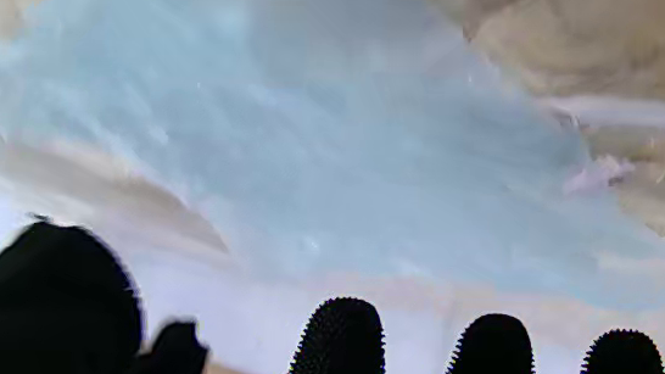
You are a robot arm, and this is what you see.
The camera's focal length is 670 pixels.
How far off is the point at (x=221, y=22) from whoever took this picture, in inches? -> About 7.7 inches.
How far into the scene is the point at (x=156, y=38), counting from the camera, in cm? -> About 22.1 centimetres.
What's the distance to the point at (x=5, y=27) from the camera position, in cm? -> About 26.8 centimetres.
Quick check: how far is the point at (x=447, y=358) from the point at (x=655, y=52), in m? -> About 0.609 metres.
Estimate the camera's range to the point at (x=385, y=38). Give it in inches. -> About 6.7 inches.
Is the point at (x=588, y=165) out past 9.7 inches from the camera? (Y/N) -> N.
